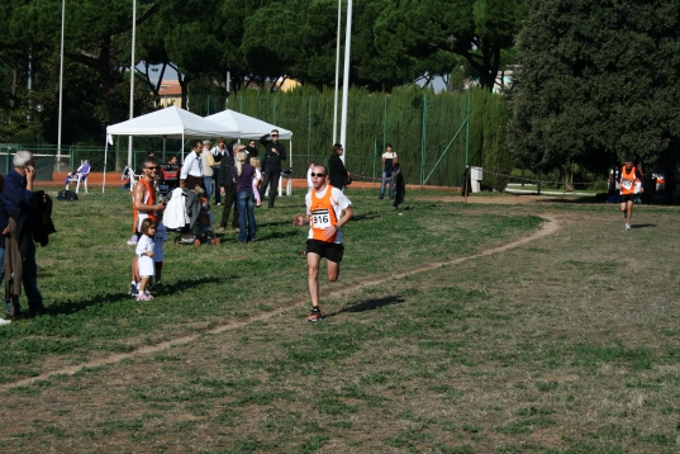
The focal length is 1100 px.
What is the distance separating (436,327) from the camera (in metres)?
12.1

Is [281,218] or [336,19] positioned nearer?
[281,218]

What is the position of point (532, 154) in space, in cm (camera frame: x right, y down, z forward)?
(637, -241, 3639)

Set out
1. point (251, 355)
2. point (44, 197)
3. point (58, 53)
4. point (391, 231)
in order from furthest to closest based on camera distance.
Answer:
point (58, 53) > point (391, 231) > point (44, 197) > point (251, 355)

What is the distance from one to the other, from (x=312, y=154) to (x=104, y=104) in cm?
1896

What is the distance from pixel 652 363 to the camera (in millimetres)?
10139

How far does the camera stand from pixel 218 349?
1078cm

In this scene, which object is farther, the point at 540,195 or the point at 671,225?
the point at 540,195

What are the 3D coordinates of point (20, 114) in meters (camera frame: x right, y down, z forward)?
(-17.12, -6.01, 58.66)

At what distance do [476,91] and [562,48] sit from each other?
36.8 feet

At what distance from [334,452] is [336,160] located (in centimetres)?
1563

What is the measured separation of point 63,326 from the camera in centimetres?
1183

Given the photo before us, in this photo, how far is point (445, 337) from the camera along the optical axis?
11.4m

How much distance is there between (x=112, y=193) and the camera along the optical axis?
3535 centimetres

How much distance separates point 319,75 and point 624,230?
4698 cm

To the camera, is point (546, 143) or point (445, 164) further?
point (445, 164)

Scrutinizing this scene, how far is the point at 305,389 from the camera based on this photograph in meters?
8.98

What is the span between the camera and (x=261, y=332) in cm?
1169

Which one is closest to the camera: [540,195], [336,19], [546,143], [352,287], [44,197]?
[44,197]

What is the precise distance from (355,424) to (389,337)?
3519 mm

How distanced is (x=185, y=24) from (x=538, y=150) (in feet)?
110

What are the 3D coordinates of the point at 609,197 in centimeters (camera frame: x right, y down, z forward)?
(901, -99, 3677)

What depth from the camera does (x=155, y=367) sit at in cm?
991
